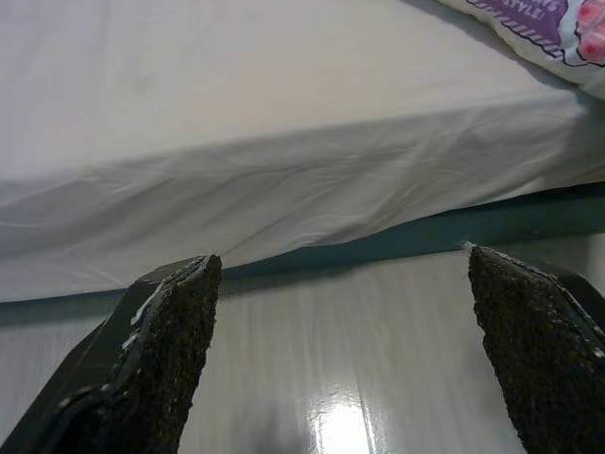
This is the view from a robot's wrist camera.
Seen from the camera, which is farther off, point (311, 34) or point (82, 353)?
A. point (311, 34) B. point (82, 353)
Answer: A. point (311, 34)
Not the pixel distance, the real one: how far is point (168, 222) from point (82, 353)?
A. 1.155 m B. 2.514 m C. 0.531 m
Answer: C. 0.531 m
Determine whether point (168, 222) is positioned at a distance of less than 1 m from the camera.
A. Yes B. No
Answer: A. Yes
